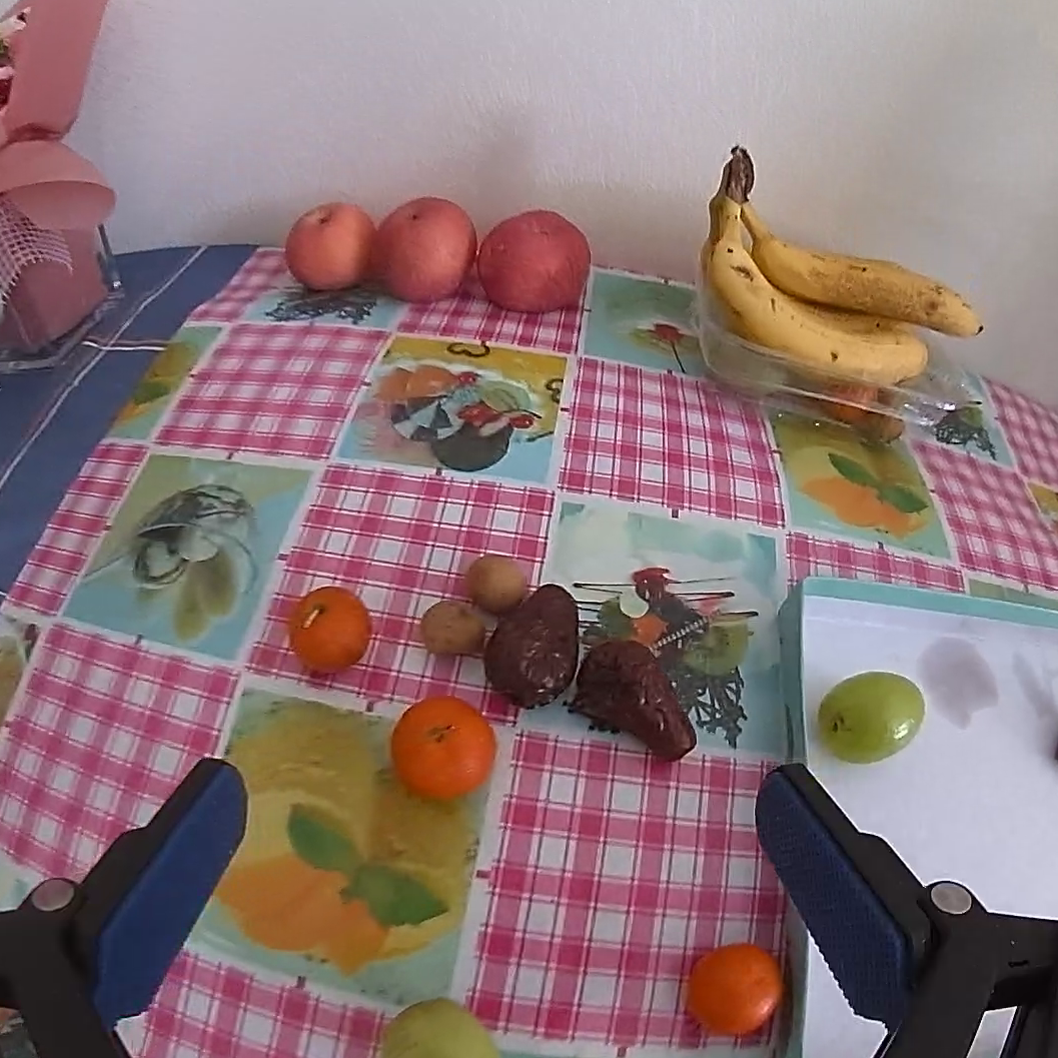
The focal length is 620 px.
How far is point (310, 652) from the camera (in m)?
0.239
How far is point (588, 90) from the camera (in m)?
0.328
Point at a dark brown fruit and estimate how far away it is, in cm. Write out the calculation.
Position in the image: (622, 690)
Opposite edges: (581, 665), (688, 719)
Size in pixels = √((688 − 581)² + (719 − 665)²) = 120 px
Actual size ≈ 4.7 cm
Depth = focal length × actual size / size in pixels = 620 × 4.7 / 120 = 24.3 cm
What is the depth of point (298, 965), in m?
0.190
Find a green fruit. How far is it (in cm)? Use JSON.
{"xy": [872, 717], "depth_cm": 20.9}
